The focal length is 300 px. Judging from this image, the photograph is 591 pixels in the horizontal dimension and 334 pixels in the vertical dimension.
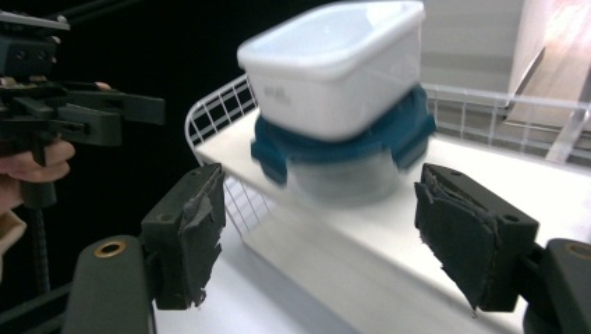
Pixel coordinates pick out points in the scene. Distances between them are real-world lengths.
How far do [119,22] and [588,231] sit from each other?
121.0 centimetres

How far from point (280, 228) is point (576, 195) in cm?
37.5

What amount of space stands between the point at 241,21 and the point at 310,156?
1287 millimetres

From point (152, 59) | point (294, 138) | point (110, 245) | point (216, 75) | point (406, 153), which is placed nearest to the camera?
point (110, 245)

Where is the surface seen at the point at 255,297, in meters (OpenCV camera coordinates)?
(-0.056, 0.189, 0.440)

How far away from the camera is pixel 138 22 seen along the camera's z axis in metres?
1.022

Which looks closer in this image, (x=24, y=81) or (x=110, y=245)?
(x=110, y=245)

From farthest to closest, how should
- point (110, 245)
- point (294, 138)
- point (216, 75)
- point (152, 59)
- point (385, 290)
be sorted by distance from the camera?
point (216, 75)
point (152, 59)
point (385, 290)
point (294, 138)
point (110, 245)

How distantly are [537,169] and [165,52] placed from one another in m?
1.174

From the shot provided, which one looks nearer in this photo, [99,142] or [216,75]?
[99,142]

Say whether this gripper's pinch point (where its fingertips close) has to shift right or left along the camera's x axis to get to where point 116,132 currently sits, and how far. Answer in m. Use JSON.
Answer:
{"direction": "left", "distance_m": 0.137}

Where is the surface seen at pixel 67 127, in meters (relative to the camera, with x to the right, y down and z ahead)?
(-0.158, -0.028, 0.209)

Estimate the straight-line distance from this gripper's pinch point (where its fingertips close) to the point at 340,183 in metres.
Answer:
0.132

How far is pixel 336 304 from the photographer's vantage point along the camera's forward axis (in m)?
0.388

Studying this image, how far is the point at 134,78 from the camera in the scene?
105.3 centimetres

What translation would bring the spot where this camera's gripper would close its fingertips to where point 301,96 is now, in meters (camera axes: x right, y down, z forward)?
(-0.004, -0.057, 0.094)

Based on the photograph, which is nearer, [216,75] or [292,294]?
[292,294]

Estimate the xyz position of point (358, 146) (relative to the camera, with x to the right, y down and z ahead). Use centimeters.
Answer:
(4.5, -1.4, 20.9)

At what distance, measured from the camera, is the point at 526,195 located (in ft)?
0.785

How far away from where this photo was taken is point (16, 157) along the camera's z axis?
10.57 inches

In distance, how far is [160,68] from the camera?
111.5cm

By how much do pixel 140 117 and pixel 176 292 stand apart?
25.4 cm

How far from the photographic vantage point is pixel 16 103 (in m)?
0.221

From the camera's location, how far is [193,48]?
118.5cm

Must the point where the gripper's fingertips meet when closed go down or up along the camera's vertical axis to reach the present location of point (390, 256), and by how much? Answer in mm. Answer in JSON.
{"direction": "down", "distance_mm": 54}

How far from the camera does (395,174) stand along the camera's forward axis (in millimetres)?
255

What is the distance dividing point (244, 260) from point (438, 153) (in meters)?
0.342
